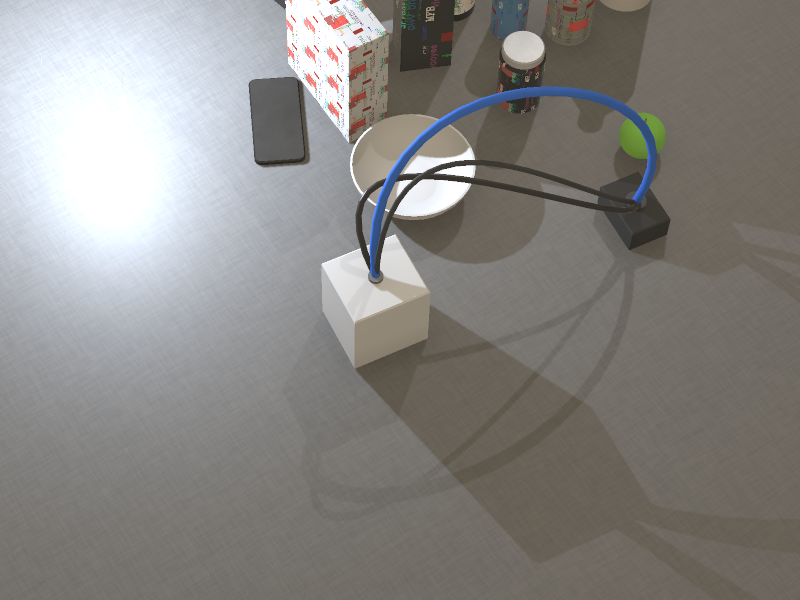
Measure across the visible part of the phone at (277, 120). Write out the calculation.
Actual size ~ 6.9 cm
Edge pixels: (252, 122), (301, 119)
Size in pixels = sqrt((301 - 252)**2 + (122 - 119)**2) = 49 px
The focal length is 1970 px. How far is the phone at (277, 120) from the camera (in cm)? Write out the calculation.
Depth = focal length * actual size / size in pixels = 1970 * 6.9 / 49 = 277.4 cm
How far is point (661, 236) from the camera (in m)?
2.701
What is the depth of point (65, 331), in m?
2.606
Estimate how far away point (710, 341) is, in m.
2.618
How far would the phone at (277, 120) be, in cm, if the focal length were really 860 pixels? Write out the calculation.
Depth = focal length * actual size / size in pixels = 860 * 6.9 / 49 = 121.1 cm
